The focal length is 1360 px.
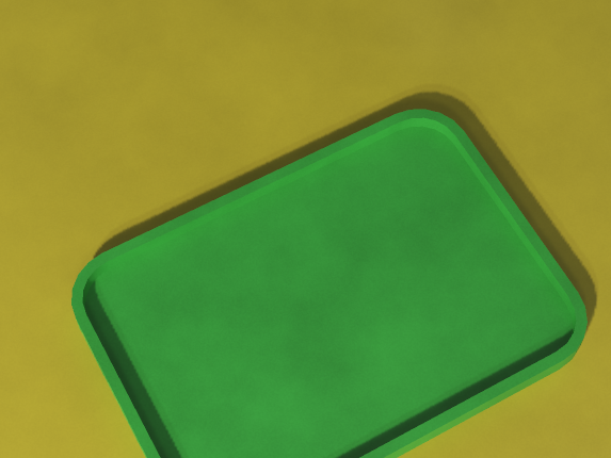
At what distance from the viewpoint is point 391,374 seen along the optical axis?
0.594m

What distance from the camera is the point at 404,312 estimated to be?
60.7 cm

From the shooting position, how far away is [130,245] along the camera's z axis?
24.21 inches

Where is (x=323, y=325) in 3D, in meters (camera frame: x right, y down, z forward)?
(0.008, 0.043, 0.605)

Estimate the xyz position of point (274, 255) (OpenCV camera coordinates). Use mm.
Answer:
(-14, 12, 621)

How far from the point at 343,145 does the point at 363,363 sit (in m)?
0.107

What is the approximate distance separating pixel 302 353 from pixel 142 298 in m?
0.076

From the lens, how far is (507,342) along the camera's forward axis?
1.970 feet

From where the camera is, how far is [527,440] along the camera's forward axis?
0.583m

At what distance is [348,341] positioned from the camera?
60.1cm

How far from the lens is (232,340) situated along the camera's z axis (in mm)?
602

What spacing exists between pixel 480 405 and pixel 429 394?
2.4 cm

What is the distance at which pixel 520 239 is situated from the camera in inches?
24.54

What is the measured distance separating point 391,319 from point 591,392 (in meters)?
0.093
